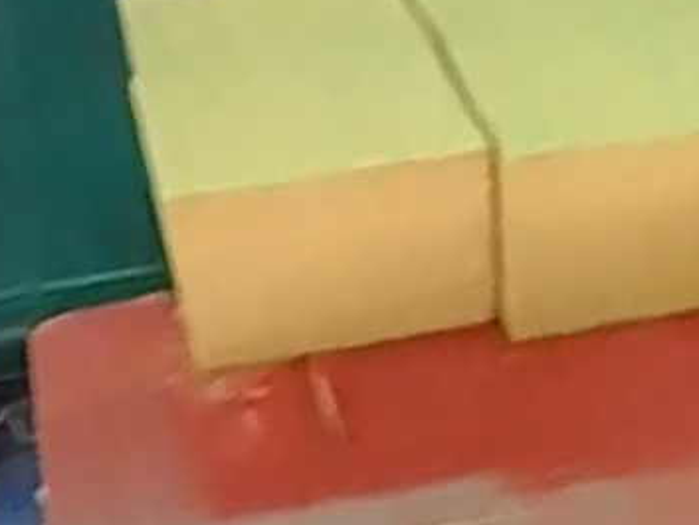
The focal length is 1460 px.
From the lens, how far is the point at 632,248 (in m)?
0.742

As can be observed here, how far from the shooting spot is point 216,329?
778 mm

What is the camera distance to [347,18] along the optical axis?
86.6cm

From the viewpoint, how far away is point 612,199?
2.360 feet

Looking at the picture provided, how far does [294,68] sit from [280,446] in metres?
0.259

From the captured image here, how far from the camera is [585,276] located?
0.750 meters

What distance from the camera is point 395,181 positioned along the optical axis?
2.344ft

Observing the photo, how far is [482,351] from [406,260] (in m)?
0.062

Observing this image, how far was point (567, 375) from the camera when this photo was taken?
716 mm

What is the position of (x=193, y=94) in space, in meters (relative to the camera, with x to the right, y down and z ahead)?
(-0.091, -0.097, 0.852)

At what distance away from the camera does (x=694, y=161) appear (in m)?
0.715

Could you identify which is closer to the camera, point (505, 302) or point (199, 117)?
point (505, 302)

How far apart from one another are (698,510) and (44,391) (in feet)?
1.155

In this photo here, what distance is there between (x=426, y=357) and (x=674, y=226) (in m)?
0.140

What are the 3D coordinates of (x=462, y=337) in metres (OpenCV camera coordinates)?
(0.059, 0.039, 0.756)

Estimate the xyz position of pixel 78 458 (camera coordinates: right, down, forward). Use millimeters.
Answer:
(-143, 103, 761)

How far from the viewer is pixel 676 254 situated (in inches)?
29.45

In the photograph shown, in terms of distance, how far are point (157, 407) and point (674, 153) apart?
11.12 inches

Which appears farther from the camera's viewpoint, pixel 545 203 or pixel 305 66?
pixel 305 66

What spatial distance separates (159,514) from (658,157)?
0.301 meters

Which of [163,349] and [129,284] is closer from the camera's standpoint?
[163,349]
